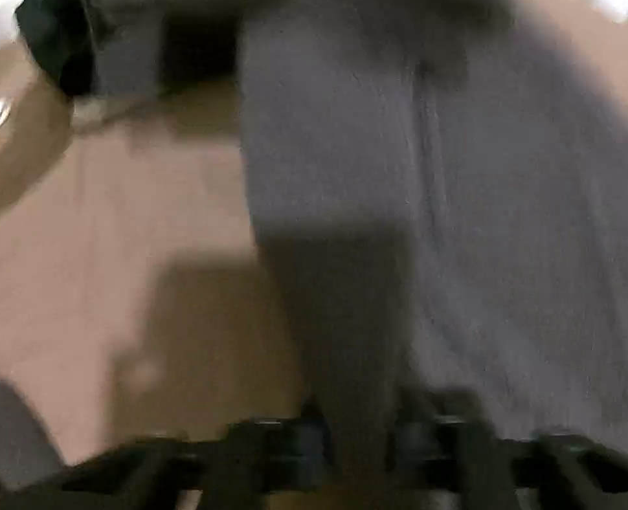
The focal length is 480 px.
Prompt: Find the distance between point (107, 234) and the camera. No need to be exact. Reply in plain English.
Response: It's 265 millimeters away.

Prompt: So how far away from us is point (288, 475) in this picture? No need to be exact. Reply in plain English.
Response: That's 89 millimeters.

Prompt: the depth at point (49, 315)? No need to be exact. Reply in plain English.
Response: Around 232 millimeters.

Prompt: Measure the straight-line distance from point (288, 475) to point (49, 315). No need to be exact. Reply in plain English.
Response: They're about 200 millimeters apart.

